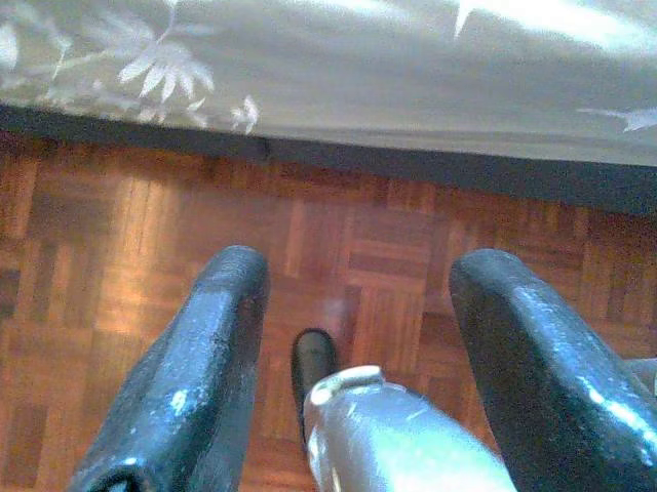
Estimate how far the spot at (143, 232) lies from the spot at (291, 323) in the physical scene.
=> 27.2 centimeters.
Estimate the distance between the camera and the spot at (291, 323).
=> 67.2 centimeters.
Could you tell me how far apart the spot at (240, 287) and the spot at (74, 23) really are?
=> 28.1 centimeters.
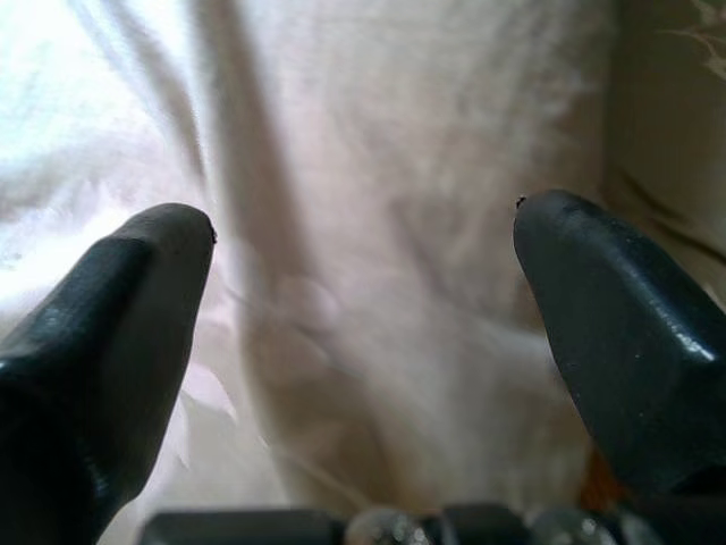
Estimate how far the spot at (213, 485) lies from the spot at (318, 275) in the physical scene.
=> 6.2 centimeters.
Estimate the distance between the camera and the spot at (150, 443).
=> 7.3 centimeters.
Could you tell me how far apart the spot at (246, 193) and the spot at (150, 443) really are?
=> 7.8 centimeters.
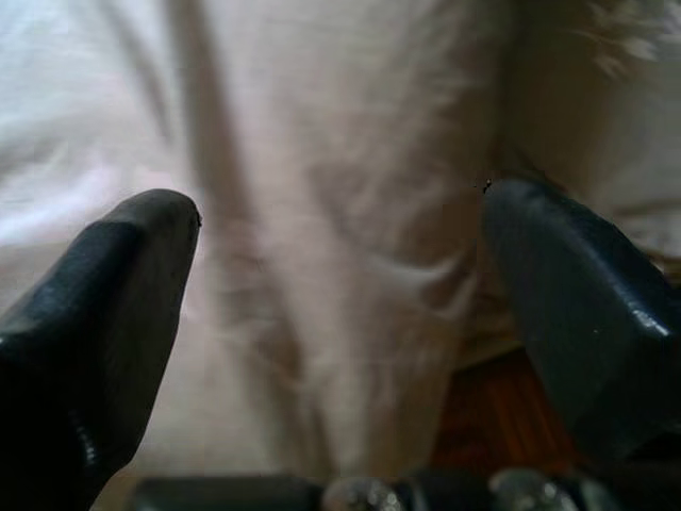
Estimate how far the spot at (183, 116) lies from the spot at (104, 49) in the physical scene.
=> 5.2 centimeters.
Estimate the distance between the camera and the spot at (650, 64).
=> 30.4 centimeters.
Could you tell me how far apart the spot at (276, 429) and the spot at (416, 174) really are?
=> 11.0 centimeters.
